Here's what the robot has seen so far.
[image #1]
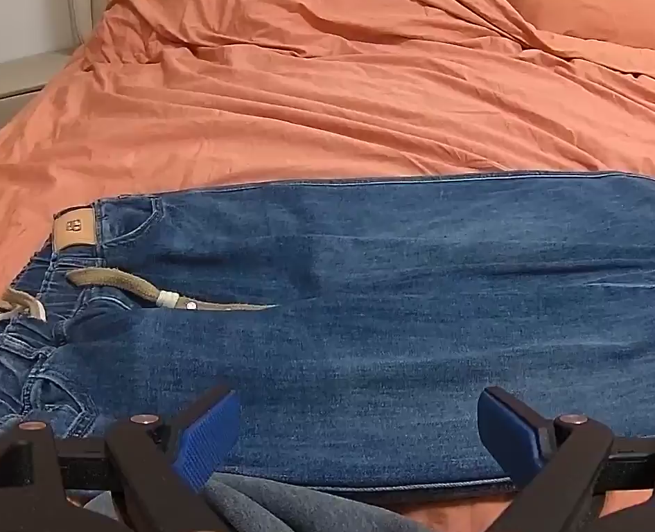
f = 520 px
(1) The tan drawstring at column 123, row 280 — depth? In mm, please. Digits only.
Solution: 402
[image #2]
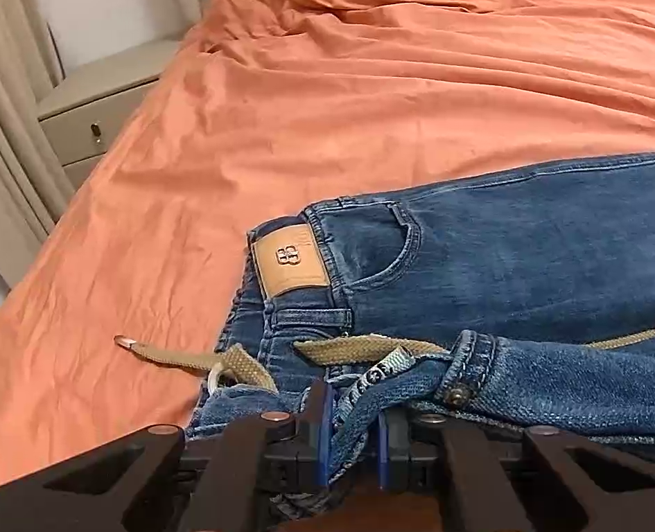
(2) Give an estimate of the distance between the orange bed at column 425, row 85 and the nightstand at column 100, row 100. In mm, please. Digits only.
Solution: 965
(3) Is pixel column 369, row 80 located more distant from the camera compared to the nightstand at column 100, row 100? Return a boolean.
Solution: false
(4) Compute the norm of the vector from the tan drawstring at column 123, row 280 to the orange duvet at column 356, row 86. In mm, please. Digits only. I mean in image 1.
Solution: 562
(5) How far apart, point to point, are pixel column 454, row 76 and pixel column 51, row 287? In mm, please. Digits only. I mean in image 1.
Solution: 760
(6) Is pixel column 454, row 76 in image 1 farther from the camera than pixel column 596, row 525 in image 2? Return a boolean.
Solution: true
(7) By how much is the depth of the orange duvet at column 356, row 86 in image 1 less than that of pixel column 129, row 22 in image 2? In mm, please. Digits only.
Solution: 550
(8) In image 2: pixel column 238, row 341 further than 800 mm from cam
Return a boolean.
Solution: false
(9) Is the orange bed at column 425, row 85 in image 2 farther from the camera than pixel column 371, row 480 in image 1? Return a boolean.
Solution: true
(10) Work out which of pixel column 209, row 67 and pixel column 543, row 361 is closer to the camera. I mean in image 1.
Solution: pixel column 543, row 361
